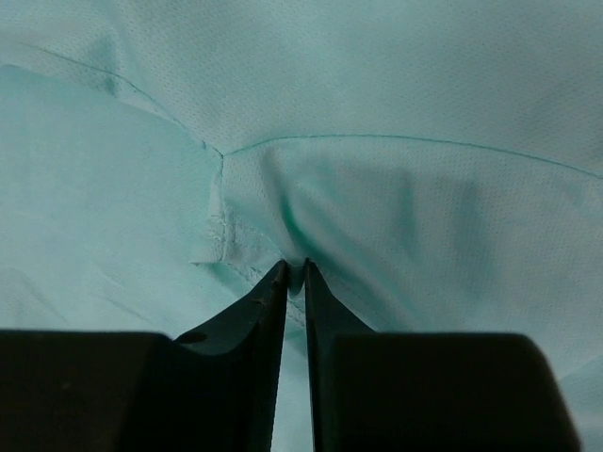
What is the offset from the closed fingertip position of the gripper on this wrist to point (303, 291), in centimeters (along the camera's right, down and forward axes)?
(0.3, 0.9, 0.3)

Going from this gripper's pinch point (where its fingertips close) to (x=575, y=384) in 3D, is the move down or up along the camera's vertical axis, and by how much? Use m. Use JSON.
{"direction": "down", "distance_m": 0.050}

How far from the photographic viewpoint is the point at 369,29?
0.384ft

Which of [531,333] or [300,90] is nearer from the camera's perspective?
[300,90]

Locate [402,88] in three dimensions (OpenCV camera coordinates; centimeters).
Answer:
(3.1, -4.5, 12.2)

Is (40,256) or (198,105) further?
(40,256)

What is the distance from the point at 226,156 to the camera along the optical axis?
5.15 inches

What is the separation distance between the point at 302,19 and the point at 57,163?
0.111 metres

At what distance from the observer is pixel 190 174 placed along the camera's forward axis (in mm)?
143

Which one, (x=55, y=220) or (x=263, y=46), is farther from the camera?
(x=55, y=220)

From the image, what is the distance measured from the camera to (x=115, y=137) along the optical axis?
0.141 metres

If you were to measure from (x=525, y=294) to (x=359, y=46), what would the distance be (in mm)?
111

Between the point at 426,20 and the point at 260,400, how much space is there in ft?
0.391

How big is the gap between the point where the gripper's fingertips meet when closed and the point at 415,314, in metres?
0.052

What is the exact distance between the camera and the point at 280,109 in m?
0.125

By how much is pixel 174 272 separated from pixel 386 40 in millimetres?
121

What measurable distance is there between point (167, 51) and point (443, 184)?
0.338 feet

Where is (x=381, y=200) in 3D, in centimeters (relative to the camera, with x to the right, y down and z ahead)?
(2.6, -0.8, 13.5)

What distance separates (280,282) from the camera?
127 mm

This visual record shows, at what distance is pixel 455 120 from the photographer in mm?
124

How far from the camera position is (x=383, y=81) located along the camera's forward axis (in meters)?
0.122

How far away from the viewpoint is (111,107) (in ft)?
0.447

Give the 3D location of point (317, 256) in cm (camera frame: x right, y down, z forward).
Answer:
(0.3, 1.3, 14.4)

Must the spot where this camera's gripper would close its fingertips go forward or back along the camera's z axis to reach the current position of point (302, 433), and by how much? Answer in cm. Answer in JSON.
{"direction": "forward", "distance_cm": 3.4}
